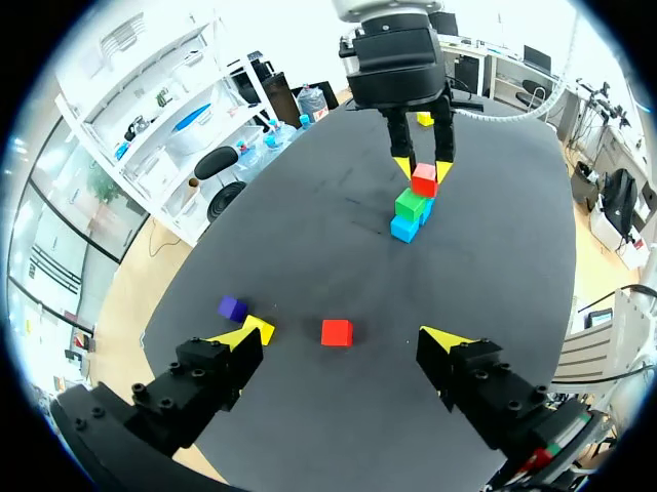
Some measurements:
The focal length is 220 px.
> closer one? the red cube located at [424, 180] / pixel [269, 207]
The red cube located at [424, 180]
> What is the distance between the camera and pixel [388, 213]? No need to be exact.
33 centimetres
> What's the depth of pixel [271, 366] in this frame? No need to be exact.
25 centimetres
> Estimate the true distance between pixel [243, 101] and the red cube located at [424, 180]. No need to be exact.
192 centimetres
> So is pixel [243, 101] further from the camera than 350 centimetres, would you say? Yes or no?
No
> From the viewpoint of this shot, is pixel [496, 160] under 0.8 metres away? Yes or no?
Yes
